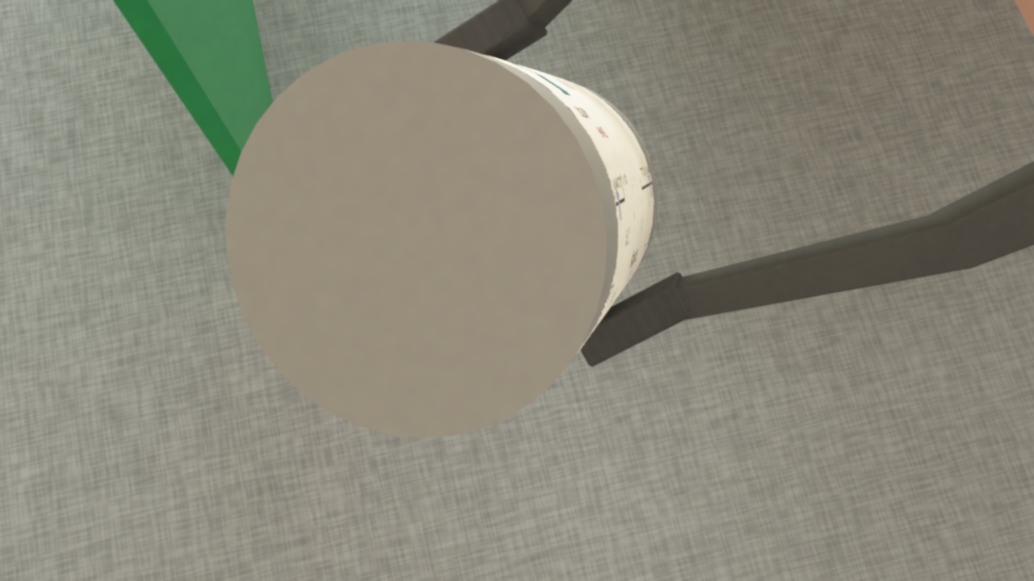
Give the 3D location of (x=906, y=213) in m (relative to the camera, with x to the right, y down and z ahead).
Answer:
(0.449, -0.089, 1.128)

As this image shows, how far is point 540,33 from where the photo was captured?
0.217 meters

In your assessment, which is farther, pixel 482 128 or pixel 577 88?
pixel 577 88

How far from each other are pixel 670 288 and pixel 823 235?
0.971 meters

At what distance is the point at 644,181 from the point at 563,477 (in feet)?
2.819

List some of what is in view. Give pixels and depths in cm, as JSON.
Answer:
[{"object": "bottle", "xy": [434, 233], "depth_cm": 15.0}]

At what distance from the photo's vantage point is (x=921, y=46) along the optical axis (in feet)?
3.912

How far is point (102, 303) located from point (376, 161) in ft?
3.425

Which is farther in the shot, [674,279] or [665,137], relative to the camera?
[665,137]

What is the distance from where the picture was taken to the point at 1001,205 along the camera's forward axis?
18.8 centimetres

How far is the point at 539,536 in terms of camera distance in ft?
3.349

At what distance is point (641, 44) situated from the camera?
1.193 m

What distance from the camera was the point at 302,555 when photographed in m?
1.015

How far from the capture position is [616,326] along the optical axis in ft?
0.683

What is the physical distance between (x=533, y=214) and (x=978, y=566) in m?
1.031

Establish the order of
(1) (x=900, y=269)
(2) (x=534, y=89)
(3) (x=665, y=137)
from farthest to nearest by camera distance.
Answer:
(3) (x=665, y=137) > (1) (x=900, y=269) > (2) (x=534, y=89)

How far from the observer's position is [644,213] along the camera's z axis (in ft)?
0.668

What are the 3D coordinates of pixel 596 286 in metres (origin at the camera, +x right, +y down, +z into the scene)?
(0.012, -0.001, 0.146)
